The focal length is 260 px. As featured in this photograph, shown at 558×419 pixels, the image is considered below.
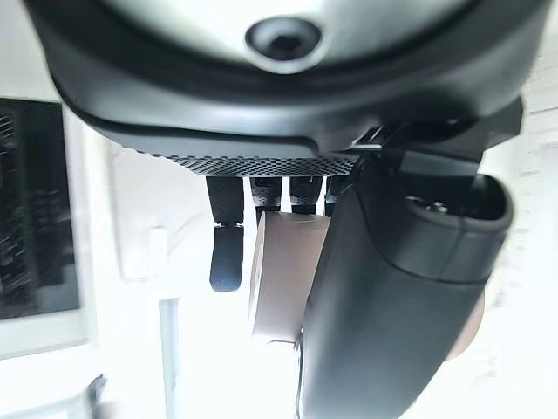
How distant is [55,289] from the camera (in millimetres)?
778

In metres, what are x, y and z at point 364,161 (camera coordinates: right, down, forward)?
(0.018, -0.015, 0.067)

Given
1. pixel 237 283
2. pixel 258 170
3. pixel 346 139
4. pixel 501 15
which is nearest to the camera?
pixel 501 15

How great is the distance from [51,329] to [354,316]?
1.055 m

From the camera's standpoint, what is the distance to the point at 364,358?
7.3cm

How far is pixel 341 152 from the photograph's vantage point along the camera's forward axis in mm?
75

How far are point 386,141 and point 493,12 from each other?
0.027 meters

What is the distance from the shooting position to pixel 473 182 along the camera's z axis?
0.183ft

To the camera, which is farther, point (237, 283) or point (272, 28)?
point (237, 283)

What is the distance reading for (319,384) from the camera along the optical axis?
0.081 meters

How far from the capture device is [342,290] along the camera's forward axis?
0.241 ft

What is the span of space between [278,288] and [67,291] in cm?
96.7

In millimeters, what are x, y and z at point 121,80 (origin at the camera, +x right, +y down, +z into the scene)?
(-33, -27, 52)

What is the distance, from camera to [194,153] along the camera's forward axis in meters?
0.068

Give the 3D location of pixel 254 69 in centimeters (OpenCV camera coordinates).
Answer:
(-0.7, -2.9, 5.1)

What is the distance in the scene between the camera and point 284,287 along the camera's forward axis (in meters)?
0.113

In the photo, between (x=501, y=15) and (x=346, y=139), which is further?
(x=346, y=139)

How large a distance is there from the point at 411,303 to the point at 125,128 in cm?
7.8

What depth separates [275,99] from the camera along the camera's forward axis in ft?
0.173

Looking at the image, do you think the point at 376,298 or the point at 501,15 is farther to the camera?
the point at 376,298

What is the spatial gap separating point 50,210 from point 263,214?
935 millimetres

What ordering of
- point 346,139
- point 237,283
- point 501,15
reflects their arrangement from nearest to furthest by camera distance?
point 501,15 < point 346,139 < point 237,283
